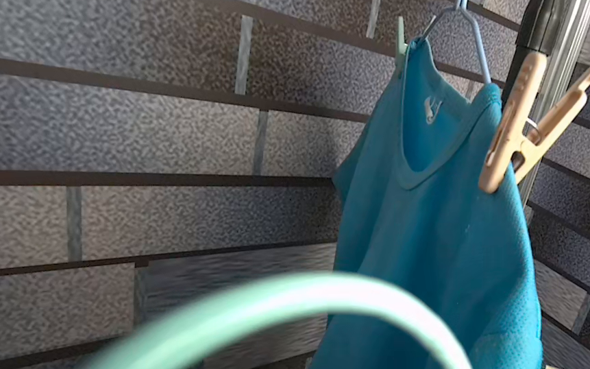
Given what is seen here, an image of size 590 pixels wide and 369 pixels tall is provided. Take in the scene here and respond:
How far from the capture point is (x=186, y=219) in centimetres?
56.8

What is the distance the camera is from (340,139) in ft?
2.069

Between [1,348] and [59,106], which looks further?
[1,348]

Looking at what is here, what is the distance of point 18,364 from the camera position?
53.6 centimetres

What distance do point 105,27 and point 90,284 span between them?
0.230 m

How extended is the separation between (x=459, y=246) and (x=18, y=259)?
1.410ft

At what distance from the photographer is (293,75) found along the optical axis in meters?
0.573

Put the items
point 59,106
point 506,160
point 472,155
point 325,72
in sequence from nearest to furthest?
point 506,160, point 472,155, point 59,106, point 325,72

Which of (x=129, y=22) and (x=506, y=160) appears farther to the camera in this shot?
(x=129, y=22)

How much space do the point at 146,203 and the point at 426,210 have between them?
0.349 m

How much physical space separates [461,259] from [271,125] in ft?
1.297

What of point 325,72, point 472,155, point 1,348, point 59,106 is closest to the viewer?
point 472,155

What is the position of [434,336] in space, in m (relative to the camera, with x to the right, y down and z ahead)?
(0.019, 0.020, 0.060)

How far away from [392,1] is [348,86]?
11.1cm

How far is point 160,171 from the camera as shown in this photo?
539 mm

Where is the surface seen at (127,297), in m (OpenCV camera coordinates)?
(-0.169, 0.117, 0.566)

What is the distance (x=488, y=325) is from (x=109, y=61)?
417mm

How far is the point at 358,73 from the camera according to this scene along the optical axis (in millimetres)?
610

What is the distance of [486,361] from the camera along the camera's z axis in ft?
0.507

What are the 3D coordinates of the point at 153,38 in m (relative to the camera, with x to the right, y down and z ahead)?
(-0.114, -0.117, 0.497)

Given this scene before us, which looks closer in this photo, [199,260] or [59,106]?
[59,106]

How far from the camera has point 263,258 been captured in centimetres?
63.4

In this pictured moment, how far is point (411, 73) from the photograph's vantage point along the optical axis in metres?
0.407
